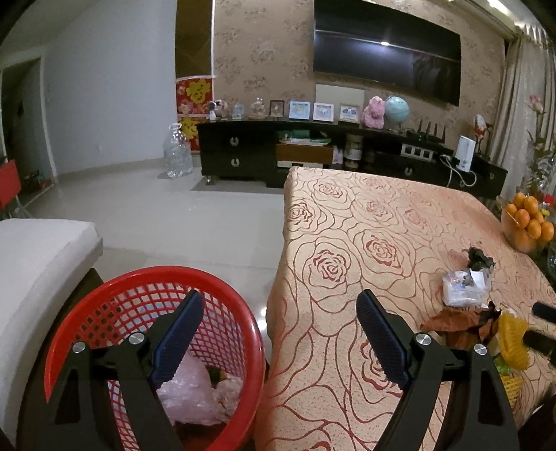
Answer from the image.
<question>How far do you reckon the crumpled pinkish plastic bag at (195,393) is from the red basket at (107,295)? A rough figure will do.</question>
<answer>14 centimeters</answer>
<question>From where this photo was taken, how far away is the red basket at (107,295)? A rough figure will do.</question>
<answer>18 centimeters</answer>
<question>Which is closer: the crumpled pinkish plastic bag at (195,393), the spot at (178,220)?</question>
<answer>The crumpled pinkish plastic bag at (195,393)</answer>
<question>Quick one: depth of the spot at (228,140)? A rough figure will do.</question>
<answer>132 centimeters</answer>
<question>i need the depth for the spot at (208,230)
A rough figure will do.</question>
<answer>108 centimeters</answer>
<question>Work out how far the spot at (244,216) is from the camera's viewpoint. A rough figure will do.</question>
<answer>119 centimeters</answer>
